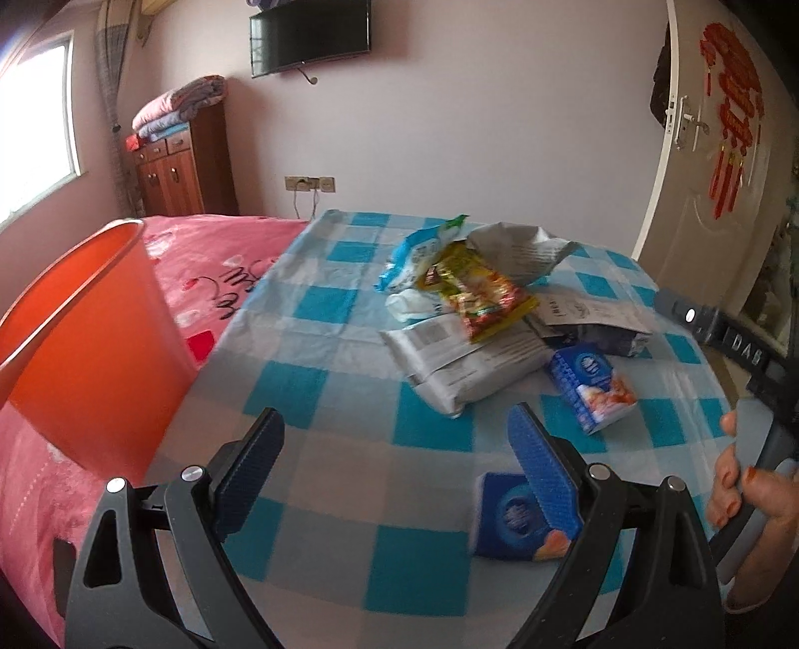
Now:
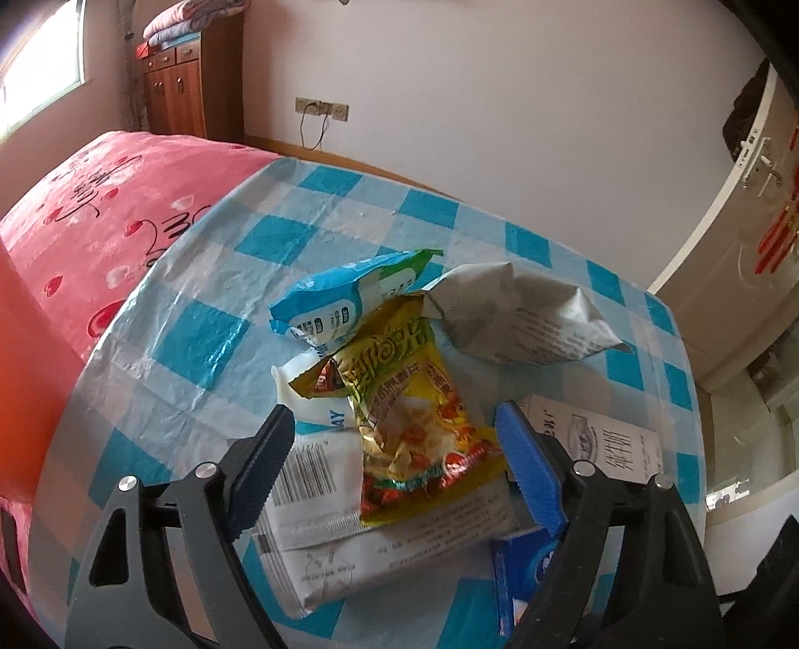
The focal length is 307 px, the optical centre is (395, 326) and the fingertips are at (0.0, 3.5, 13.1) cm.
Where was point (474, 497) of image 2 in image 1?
[525, 335]
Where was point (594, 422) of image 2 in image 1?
[581, 301]
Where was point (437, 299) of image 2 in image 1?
[472, 239]
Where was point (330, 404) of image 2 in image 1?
[433, 299]
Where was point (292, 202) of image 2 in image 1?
[351, 233]
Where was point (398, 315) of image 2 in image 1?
[456, 249]
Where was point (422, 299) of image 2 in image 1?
[464, 242]
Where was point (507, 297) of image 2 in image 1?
[505, 238]
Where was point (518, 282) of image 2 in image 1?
[507, 230]
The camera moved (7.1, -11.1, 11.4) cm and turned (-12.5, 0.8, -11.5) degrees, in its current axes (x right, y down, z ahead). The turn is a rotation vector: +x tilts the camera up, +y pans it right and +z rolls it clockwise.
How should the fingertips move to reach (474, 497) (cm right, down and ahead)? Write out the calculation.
Same point in image 1: (525, 335)
Lens distortion: too large to triangulate
Estimated depth: about 13.6 cm
Right of the camera: about 4.1 cm
Down from the camera: about 8.8 cm
From the fingertips = (right, down, depth) - fingertips = (4.1, 8.8, 13.6) - (0.0, 3.5, 13.1) = (4.1, 5.3, 0.5) cm
If I closed now, would that point be between the fingertips? no
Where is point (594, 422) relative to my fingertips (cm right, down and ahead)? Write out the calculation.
Same point in image 1: (581, 301)
Lens distortion: too large to triangulate
Estimated depth: about 16.3 cm
Right of the camera: about 13.0 cm
Down from the camera: about 6.3 cm
From the fingertips = (right, down, depth) - fingertips = (13.0, 6.3, 16.3) - (0.0, 3.5, 13.1) = (13.0, 2.8, 3.2) cm
If I closed now, would that point be between the fingertips? no
